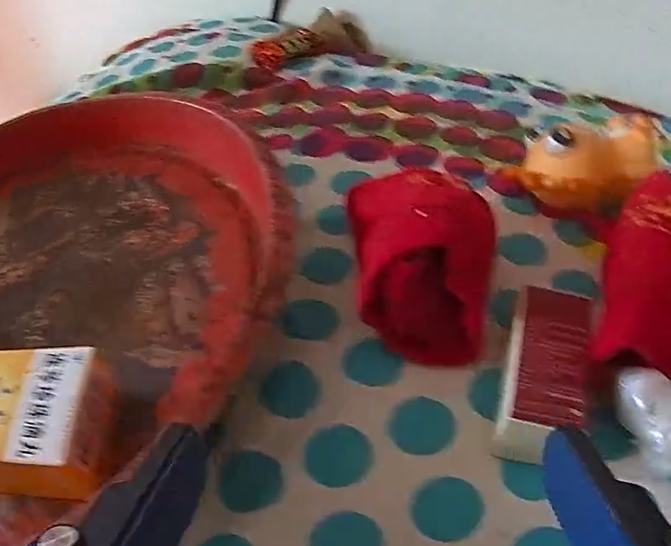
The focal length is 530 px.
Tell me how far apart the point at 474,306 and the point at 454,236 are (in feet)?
0.091

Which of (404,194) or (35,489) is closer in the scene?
(35,489)

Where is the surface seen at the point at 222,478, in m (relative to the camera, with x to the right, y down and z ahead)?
(-0.040, 0.072, 0.172)

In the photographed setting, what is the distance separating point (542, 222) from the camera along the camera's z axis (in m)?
0.257

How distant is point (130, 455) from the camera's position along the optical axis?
0.179m

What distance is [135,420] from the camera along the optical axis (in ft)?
0.624

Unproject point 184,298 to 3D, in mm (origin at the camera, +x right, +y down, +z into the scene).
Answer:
(-70, 11, 235)

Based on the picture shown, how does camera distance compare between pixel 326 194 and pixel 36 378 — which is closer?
pixel 36 378

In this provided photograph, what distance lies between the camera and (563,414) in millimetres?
149

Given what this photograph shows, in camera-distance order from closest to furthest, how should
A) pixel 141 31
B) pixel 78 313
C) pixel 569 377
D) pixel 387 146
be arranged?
pixel 569 377
pixel 78 313
pixel 387 146
pixel 141 31

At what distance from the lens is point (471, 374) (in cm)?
19.7

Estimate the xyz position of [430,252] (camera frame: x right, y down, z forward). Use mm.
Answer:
(31, -7, 172)

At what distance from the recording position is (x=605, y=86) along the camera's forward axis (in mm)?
348

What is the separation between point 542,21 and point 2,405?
1.329ft

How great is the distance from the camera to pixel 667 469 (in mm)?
140

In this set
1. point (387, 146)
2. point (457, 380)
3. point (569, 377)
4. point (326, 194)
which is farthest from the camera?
point (387, 146)

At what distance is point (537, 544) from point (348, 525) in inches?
2.50

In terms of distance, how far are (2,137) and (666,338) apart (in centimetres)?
40.9

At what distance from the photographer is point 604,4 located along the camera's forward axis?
306mm

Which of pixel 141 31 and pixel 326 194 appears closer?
pixel 326 194

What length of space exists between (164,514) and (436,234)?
0.121 meters

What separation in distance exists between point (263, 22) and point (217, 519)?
1.374 ft

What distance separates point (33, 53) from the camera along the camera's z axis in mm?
642
